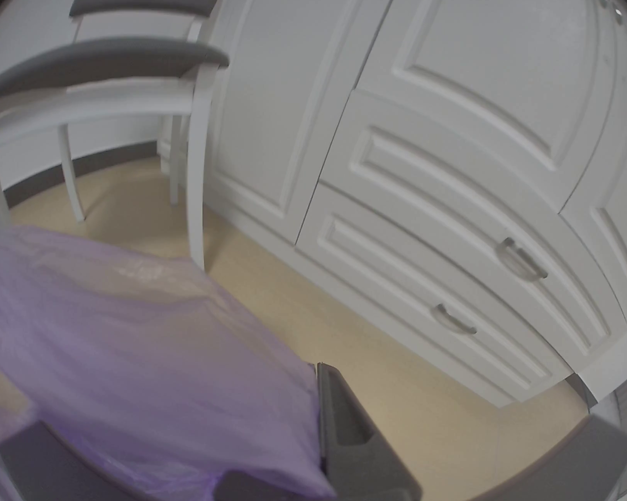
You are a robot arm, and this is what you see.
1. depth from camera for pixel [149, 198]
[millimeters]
586 mm from the camera.
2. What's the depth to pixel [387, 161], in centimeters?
31.5 cm, roughly.
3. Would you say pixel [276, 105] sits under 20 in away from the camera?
Yes.
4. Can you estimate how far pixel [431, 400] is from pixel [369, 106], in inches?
24.8 in
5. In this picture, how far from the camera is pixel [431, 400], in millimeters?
About 360 mm from the camera.
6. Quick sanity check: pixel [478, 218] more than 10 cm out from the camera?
Yes.
